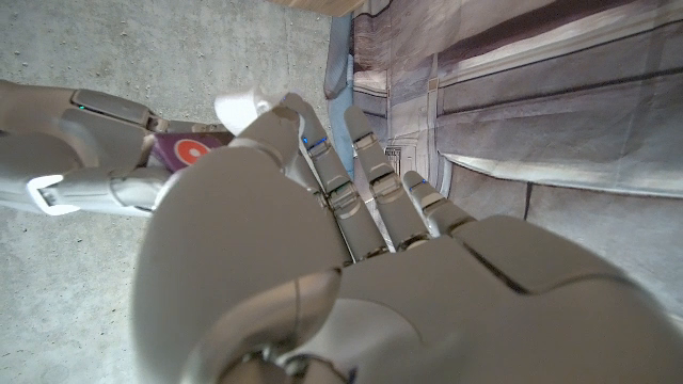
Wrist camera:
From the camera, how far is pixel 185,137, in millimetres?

about 134 millimetres

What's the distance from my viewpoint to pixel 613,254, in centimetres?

about 31.4 centimetres

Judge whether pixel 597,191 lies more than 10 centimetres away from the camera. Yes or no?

yes

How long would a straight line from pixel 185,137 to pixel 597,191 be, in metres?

about 0.455 metres

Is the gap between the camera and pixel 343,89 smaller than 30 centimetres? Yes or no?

no

